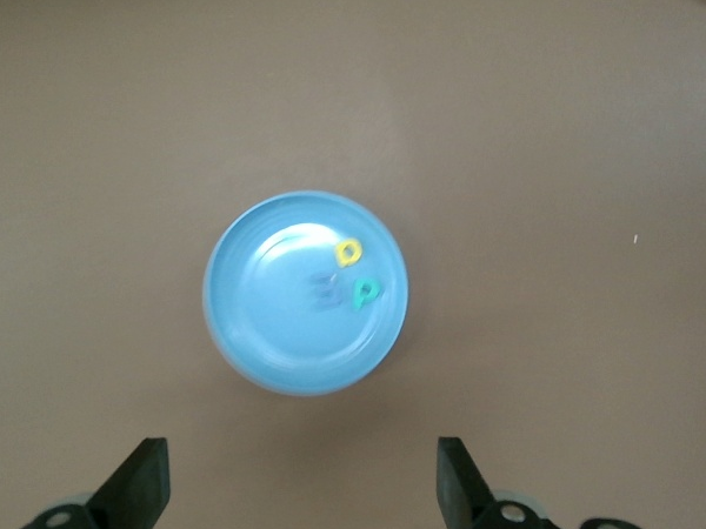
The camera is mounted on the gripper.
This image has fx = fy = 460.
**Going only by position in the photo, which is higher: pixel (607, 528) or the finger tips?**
The finger tips.

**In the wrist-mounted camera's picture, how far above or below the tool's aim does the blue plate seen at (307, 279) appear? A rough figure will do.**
0.03 metres up.

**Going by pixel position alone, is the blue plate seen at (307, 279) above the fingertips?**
Yes.

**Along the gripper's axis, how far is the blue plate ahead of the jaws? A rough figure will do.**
Around 0.30 metres.

